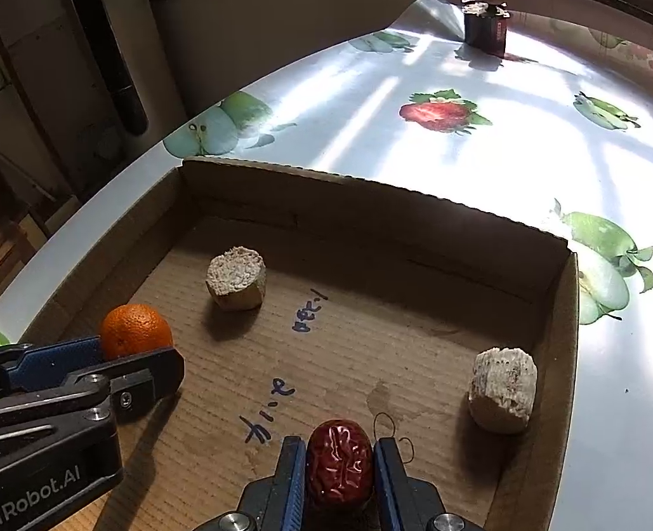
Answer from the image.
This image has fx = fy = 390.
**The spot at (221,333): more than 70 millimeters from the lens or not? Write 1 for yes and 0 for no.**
1

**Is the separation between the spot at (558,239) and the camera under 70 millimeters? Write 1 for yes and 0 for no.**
0

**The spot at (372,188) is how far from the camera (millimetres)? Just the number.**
168

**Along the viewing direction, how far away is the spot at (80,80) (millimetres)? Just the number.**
1362

